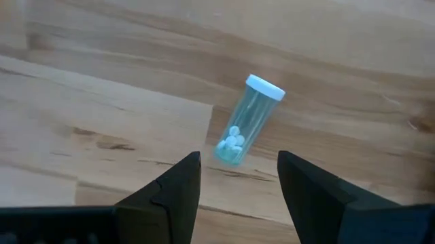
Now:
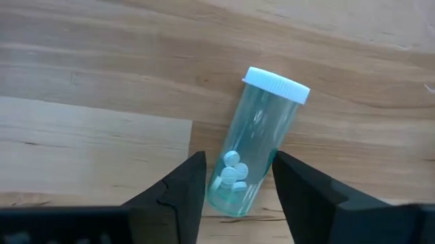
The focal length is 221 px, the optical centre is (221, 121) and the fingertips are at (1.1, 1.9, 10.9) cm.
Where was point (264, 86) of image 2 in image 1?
[256, 88]
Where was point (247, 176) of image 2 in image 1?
[243, 144]
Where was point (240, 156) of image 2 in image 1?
[239, 130]
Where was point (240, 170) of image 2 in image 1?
[239, 139]
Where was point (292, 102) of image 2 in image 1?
[271, 97]
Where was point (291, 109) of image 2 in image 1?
[271, 104]
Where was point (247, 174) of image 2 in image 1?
[243, 142]
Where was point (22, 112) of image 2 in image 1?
[119, 90]
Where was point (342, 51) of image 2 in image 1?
[316, 67]
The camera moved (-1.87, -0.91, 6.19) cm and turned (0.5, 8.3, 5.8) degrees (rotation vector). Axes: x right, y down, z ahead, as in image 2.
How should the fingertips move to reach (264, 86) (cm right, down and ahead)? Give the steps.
Match in image 1: (256, 88)
Lens distortion: small
Without the rotation = (256, 88) rotated by (-0.5, -8.3, -5.8) degrees = (220, 89)
Shift in x = 220 - 264 = -44 px
Pixels from centre = 220 - 221 = -1 px
Depth = (focal length × move right - pixels from centre × move ahead) / shift = (221 × (-1.87) - (-1) × 6.19) / (-44) = (-413.27 - (-6.19)) / (-44) = -407.08 / (-44) = 9.3 cm
Right of the camera = (x - centre x) × depth / focal length = (264 - 221) × 9.3 / 221 = 1.8 cm
Down from the camera = (y - centre y) × depth / focal length = (86 - 121) × 9.3 / 221 = -1.5 cm
From the fingertips = (right, down, depth) - fingertips = (1.8, -1.5, 9.3) - (1.1, 1.9, 10.9) = (0.7, -3.4, -1.6) cm
Between the fingers? no
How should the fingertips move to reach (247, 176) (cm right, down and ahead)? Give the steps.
Match in image 1: (243, 144)
Lens distortion: small
Without the rotation = (243, 144) rotated by (-0.5, -8.3, -5.8) degrees = (213, 145)
Shift in x = 213 - 247 = -34 px
Pixels from centre = 213 - 221 = -8 px
Depth = (focal length × move right - pixels from centre × move ahead) / shift = (221 × (-1.87) - (-8) × 6.19) / (-34) = (-413.27 - (-49.52)) / (-34) = -363.75 / (-34) = 10.7 cm
Right of the camera = (x - centre x) × depth / focal length = (247 - 221) × 10.7 / 221 = 1.3 cm
Down from the camera = (y - centre y) × depth / focal length = (176 - 121) × 10.7 / 221 = 2.7 cm
From the fingertips = (right, down, depth) - fingertips = (1.3, 2.7, 10.7) - (1.1, 1.9, 10.9) = (0.2, 0.8, -0.2) cm
Between the fingers? yes
